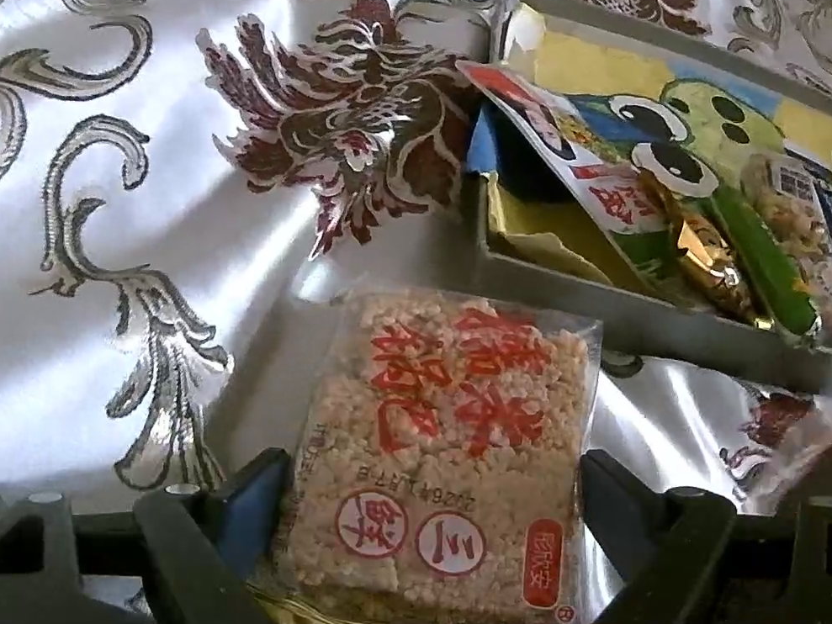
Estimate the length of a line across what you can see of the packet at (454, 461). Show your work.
Physical size: about 6.4 cm
Endpoints: (301, 447), (575, 472)
Size in pixels = sqrt((575 - 301)^2 + (472 - 447)^2) = 275 px
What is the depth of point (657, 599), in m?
0.067
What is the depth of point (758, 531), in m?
0.085
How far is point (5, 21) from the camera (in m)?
0.155
